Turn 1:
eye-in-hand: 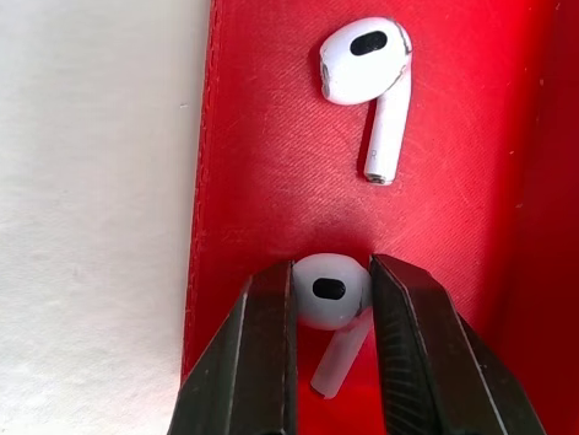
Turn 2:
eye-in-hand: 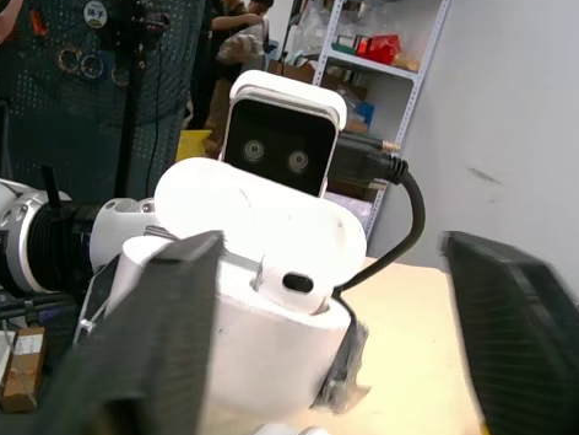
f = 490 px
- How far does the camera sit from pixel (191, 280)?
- 77 millimetres
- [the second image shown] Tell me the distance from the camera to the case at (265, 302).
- 128 millimetres
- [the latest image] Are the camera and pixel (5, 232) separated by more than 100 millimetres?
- yes
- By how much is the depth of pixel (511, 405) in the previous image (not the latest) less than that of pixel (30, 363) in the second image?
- 1020 millimetres
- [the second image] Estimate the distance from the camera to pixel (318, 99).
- 185 millimetres
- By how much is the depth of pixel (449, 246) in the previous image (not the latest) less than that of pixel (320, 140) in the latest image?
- 68 millimetres
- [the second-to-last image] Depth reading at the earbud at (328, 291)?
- 94 millimetres
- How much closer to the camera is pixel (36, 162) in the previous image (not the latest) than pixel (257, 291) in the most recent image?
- 25 millimetres
